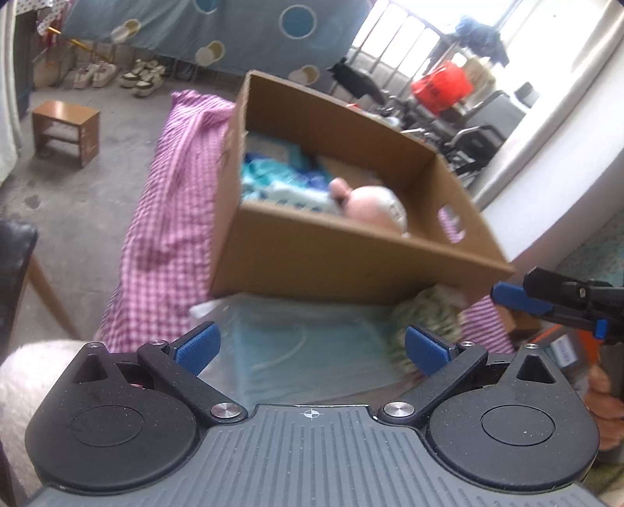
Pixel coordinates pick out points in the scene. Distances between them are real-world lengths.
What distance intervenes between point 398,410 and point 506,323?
1193mm

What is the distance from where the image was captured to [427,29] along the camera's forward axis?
128.9 cm

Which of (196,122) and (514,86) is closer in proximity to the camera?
(196,122)

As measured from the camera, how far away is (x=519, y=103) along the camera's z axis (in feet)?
4.05

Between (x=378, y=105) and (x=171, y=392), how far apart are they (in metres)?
1.49

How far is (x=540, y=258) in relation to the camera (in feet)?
3.13

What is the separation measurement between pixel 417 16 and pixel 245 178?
176.0 centimetres

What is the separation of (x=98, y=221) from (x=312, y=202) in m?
0.72

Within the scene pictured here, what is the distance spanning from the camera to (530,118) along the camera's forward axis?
866 mm

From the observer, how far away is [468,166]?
1.22 metres

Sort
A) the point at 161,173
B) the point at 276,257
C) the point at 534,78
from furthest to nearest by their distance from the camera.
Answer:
the point at 534,78, the point at 161,173, the point at 276,257

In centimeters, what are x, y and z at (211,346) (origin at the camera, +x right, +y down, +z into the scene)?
(-4.5, 4.0, 12.1)

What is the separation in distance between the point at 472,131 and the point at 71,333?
5.216 feet

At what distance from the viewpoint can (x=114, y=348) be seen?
182 mm

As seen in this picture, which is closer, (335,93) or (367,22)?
(367,22)

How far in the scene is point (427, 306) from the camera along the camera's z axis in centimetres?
26.5

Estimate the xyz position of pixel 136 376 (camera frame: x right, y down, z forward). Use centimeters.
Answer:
(-5.8, 3.9, 7.8)

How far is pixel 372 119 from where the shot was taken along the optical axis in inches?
16.12

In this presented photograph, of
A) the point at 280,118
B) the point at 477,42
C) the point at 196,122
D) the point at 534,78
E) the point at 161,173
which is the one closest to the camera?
the point at 161,173

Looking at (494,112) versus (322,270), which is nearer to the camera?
(322,270)

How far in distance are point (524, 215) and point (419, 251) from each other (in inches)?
38.64

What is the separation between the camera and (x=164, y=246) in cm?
24.2

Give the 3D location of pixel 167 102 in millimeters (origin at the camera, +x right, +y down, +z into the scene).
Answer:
(-731, -774, 1188)
